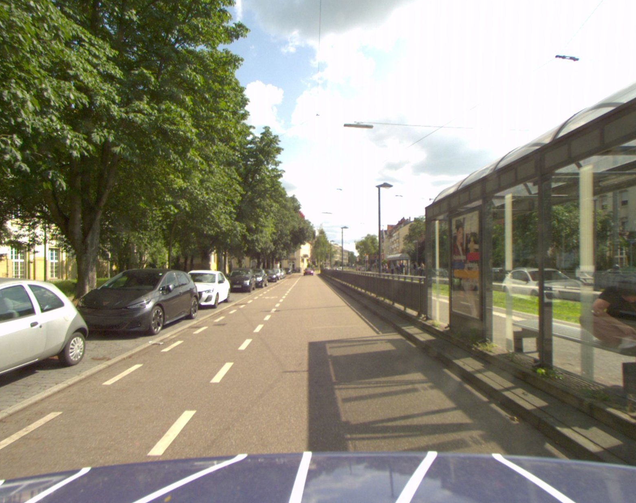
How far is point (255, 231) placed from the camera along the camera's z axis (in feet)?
116

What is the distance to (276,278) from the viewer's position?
38.8m

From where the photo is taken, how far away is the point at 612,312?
11.7 ft

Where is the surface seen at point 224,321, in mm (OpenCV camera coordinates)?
(-3040, 2245, 11637)

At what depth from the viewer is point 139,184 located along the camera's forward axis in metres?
16.0

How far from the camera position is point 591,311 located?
11.8 ft

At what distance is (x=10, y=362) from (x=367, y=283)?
44.6 feet

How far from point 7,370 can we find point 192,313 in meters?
6.77

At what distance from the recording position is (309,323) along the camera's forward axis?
1058 cm

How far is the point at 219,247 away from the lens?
3204cm

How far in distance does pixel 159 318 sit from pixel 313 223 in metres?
51.2

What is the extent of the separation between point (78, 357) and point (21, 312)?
1.23 meters

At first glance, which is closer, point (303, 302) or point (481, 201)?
point (481, 201)

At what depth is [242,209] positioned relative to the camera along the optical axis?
27410mm

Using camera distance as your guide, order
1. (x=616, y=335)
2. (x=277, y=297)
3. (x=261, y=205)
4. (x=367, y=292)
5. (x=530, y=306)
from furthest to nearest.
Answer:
(x=261, y=205) → (x=277, y=297) → (x=367, y=292) → (x=530, y=306) → (x=616, y=335)

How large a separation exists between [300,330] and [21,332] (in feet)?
20.0

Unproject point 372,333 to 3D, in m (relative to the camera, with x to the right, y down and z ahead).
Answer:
(1.27, 1.96, 8.79)

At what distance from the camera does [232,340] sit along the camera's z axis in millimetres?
8440

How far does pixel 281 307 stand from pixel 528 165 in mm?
11925

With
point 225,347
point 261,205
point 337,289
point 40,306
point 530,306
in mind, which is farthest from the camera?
point 261,205

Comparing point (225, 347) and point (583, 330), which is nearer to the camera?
point (583, 330)

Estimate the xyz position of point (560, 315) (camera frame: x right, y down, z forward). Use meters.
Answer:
(7.61, 2.05, 11.79)

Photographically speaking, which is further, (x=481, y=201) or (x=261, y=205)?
(x=261, y=205)
